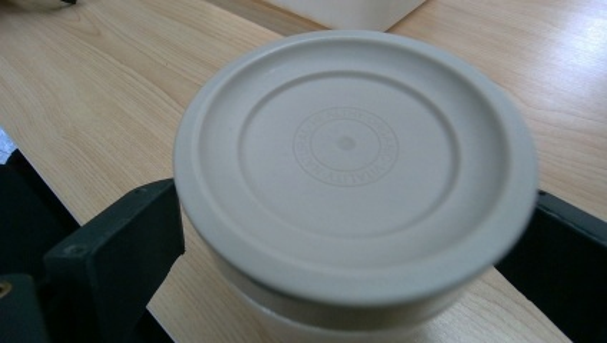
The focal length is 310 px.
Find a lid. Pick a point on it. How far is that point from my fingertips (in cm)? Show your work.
Where the fingertips would meet: pixel (327, 189), depth ≈ 11.2 cm
Lid: pixel (357, 173), depth ≈ 7.1 cm
Forward = object depth - fingertip depth = 7.1 - 11.2 = -4.1 cm
Right of the fingertips ≈ 0.4 cm
Down from the fingertips ≈ -0.6 cm
Total distance = sqrt(forward^2 + right^2 + down^2) = sqrt((-4.1)^2 + 0.4^2 + (-0.6)^2) = 4.2 cm
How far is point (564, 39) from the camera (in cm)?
23.3
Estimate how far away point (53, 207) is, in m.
0.17
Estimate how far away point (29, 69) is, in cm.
24.4
